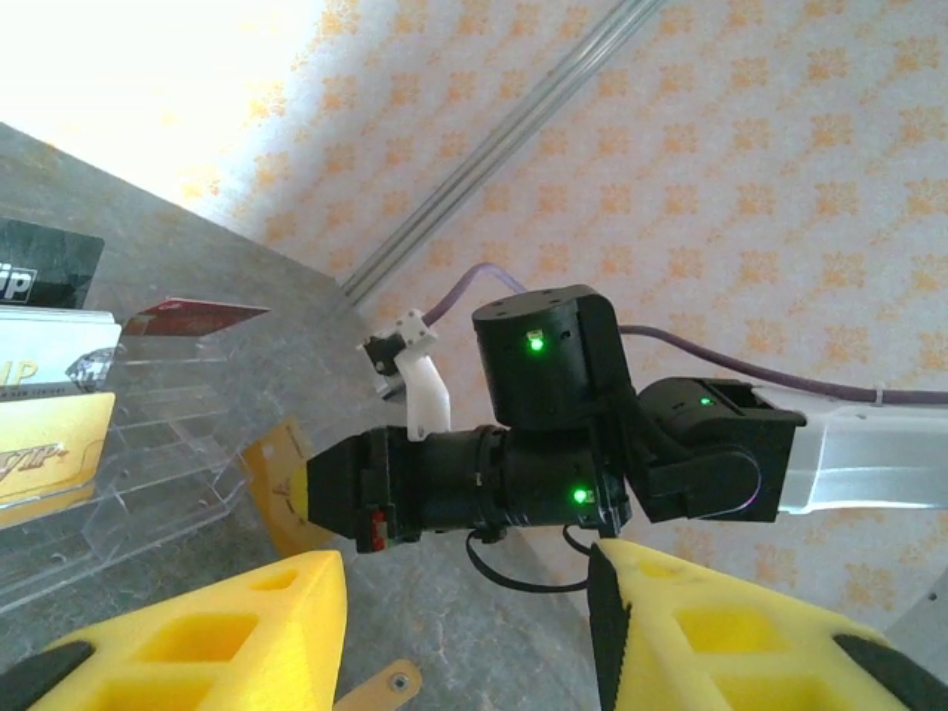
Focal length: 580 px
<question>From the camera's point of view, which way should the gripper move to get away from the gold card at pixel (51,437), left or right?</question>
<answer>Right</answer>
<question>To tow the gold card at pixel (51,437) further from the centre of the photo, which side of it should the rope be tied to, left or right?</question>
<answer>Left</answer>
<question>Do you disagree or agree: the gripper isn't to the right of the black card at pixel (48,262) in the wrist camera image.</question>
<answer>Disagree</answer>
